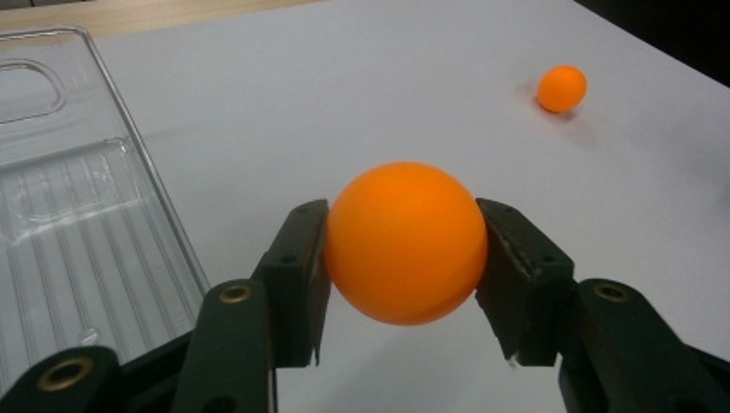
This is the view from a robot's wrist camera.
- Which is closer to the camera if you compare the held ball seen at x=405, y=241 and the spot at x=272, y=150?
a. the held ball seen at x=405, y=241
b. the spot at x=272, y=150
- a
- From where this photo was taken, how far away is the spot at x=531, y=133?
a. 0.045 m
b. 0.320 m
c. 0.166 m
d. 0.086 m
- b
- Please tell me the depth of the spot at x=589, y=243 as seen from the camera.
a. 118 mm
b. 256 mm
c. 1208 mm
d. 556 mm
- b
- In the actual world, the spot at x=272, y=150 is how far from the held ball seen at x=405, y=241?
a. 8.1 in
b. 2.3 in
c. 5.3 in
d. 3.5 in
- a
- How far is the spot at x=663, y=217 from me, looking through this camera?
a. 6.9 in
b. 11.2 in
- b
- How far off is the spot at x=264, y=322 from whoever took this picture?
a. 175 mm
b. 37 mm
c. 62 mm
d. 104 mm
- c
